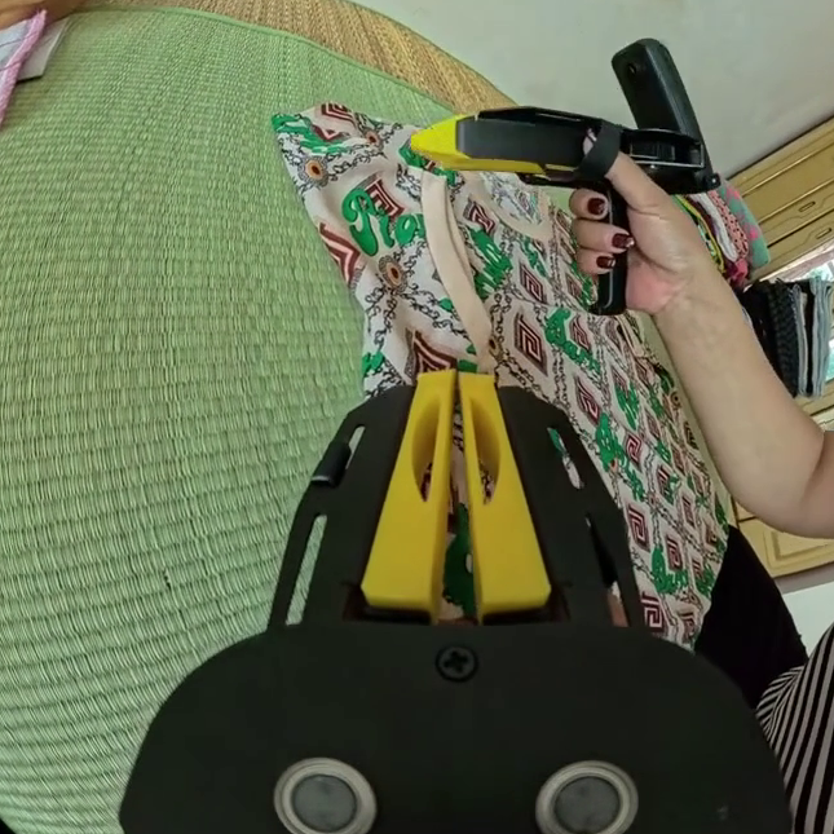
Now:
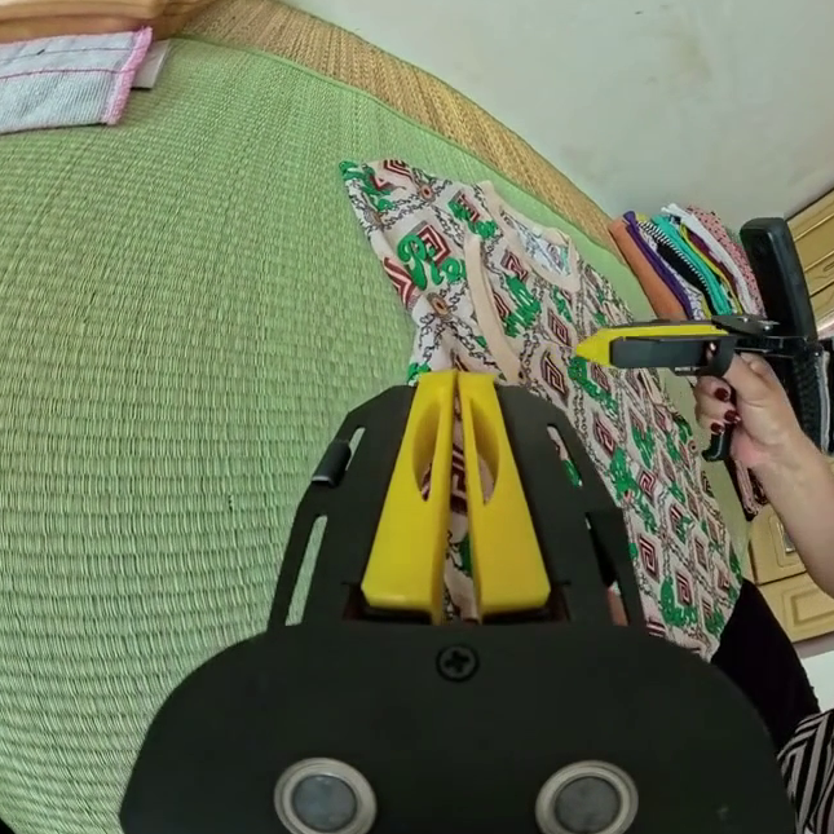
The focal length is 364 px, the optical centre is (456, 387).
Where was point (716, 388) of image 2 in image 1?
moved
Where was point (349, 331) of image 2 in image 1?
[281, 331]
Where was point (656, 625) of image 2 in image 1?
[650, 599]
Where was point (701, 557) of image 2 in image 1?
[689, 515]
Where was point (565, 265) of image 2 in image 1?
[536, 212]
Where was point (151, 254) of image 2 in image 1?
[36, 282]
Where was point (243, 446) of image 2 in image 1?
[169, 509]
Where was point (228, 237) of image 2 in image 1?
[121, 238]
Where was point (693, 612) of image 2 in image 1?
[684, 575]
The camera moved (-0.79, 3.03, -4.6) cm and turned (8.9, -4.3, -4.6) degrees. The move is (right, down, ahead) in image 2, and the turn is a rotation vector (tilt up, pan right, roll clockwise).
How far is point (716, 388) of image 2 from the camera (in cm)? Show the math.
In image 1: it moved, so can't triangulate
Depth ≈ 23.1 cm
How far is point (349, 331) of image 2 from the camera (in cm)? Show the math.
In image 1: (281, 331)
Lens distortion: too large to triangulate
Depth ≈ 24.3 cm
